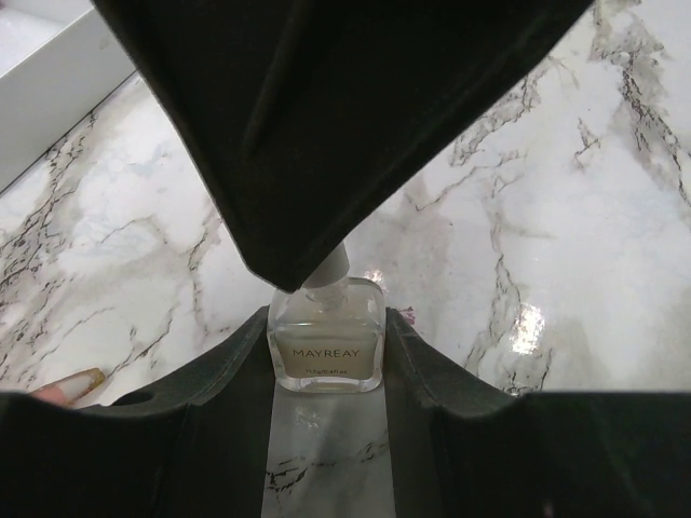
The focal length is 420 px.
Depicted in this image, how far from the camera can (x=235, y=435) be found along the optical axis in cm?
8.5

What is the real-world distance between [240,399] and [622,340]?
14.1 cm

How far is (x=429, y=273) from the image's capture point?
0.17 m

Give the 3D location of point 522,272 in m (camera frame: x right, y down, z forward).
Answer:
(0.070, 0.003, 0.169)

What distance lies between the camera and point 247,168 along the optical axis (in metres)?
0.08

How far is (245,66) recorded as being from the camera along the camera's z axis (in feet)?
0.20

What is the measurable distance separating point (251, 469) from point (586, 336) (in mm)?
127

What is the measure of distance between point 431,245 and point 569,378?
0.232 ft

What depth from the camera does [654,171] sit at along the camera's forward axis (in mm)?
195

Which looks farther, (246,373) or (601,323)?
(601,323)

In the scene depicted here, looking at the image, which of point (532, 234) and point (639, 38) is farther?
point (639, 38)

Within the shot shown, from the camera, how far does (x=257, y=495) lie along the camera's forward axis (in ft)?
0.34

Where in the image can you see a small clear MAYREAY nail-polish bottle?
(326,348)

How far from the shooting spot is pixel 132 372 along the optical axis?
15.1 centimetres

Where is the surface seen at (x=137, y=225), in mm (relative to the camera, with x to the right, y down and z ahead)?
(-92, -17, 183)

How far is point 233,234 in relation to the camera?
0.09 meters

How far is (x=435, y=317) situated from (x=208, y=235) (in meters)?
0.10

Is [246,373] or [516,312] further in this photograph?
[516,312]
